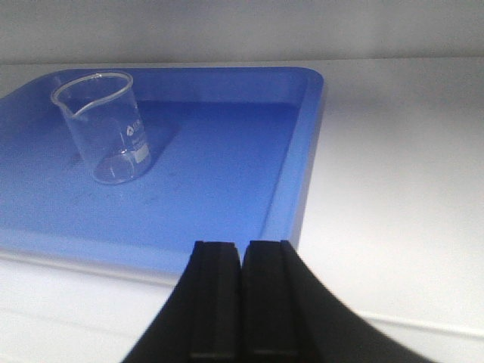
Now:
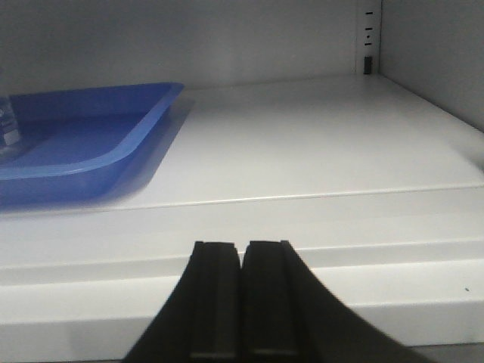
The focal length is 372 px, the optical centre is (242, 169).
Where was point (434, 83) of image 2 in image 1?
out of view
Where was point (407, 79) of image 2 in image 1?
out of view
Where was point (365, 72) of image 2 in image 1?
out of view
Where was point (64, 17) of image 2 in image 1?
out of view
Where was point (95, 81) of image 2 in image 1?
[211, 43]
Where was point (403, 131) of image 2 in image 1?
out of view
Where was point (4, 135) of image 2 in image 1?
[133, 142]
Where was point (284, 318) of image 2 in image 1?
on the gripper
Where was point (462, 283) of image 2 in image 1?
out of view
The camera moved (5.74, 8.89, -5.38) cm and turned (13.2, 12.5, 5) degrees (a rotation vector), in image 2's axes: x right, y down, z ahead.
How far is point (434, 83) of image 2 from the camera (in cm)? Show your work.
Same point in image 1: out of view, so can't triangulate
Depth by eye ≈ 37.7 cm
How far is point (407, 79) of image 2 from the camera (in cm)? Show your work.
Same point in image 1: out of view, so can't triangulate
Depth by eye ≈ 44.2 cm
